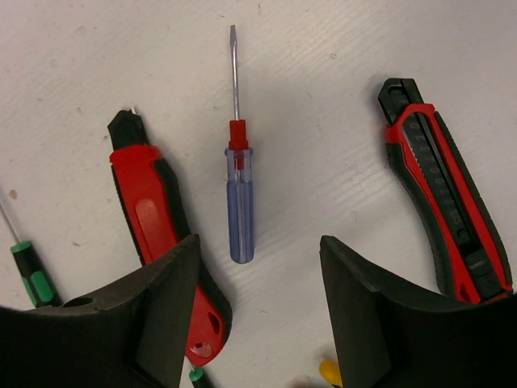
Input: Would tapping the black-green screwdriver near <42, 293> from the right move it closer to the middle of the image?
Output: No.
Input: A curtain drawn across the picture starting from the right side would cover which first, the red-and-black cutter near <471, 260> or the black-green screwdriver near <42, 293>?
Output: The red-and-black cutter.
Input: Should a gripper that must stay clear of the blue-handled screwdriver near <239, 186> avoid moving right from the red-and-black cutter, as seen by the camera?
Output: No.
